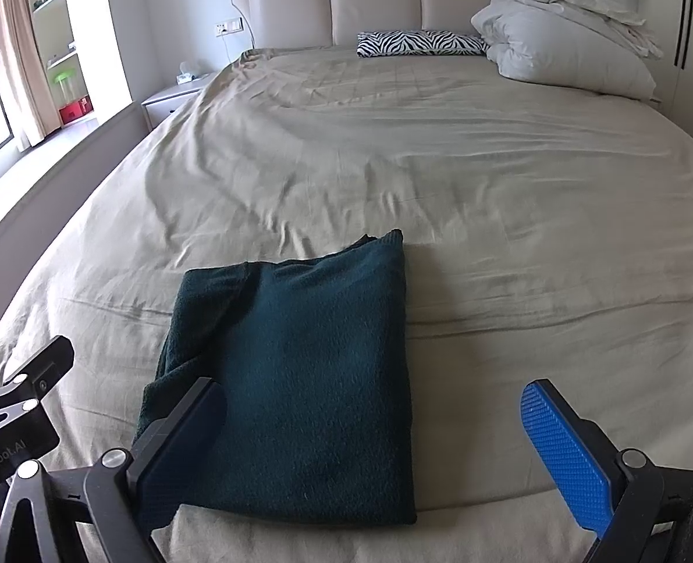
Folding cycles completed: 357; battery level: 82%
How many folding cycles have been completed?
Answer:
357 folding cycles
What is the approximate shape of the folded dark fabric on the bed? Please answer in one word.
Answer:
Rectangular
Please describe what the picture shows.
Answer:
The picture shows a folded dark teal cloth on a bed with a beige cover, with black gripper parts in the foreground and a striped pillow and bundled white bedding at the far end.
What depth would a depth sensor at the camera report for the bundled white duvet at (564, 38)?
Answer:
approximately 84.7 cm
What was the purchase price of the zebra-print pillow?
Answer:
The photograph does not reveal what the pillow cost.
